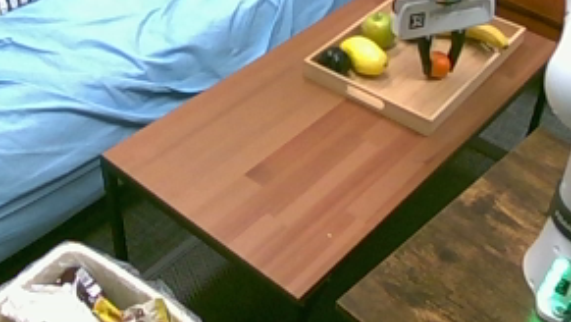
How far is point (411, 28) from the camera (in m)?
1.445
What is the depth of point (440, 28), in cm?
146.1
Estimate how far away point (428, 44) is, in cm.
148.0
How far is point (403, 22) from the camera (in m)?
1.434
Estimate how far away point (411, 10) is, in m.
1.427
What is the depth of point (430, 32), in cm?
146.0
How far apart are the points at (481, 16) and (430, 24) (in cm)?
10.4
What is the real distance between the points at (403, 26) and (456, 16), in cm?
10.6
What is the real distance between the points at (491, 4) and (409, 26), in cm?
16.5
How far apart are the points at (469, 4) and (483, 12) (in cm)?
3.5
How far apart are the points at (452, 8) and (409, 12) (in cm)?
8.8
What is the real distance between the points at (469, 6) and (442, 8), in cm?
5.6
